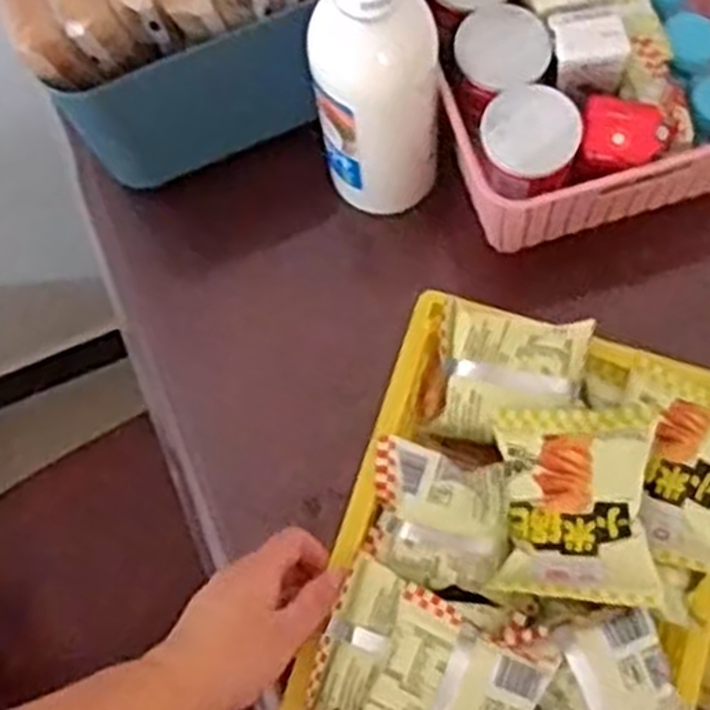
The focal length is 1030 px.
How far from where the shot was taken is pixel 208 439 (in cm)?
76.2

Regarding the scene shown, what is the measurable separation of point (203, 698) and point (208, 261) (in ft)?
1.233

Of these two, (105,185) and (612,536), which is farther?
(105,185)

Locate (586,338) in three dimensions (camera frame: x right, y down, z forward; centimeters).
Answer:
(14.1, -1.0, 62.1)

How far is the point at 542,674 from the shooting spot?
0.562m

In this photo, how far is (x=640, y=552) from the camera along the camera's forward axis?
1.842ft

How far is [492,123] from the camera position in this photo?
26.58 inches

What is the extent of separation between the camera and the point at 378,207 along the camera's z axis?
0.760 metres

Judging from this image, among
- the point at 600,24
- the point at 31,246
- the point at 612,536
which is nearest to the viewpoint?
the point at 612,536

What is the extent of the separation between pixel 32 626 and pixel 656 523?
2.346ft

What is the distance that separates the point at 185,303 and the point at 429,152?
0.227 metres

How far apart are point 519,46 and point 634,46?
8.8 centimetres

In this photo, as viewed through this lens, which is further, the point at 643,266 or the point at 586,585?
the point at 643,266

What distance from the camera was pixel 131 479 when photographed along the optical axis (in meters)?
1.091

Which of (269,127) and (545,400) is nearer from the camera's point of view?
(545,400)

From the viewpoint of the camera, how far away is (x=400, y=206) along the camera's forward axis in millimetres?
766

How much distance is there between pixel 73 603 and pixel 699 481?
0.715 m

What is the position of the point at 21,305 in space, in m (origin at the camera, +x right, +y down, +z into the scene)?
(-0.435, -0.065, 1.379)

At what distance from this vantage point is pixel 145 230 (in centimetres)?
81.8

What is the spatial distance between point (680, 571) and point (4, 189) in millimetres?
940

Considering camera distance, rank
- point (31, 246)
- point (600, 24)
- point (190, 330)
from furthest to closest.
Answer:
point (31, 246)
point (190, 330)
point (600, 24)

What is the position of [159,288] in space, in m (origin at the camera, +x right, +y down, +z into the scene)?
(-0.152, -0.052, 0.813)

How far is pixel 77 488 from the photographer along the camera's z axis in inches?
42.82
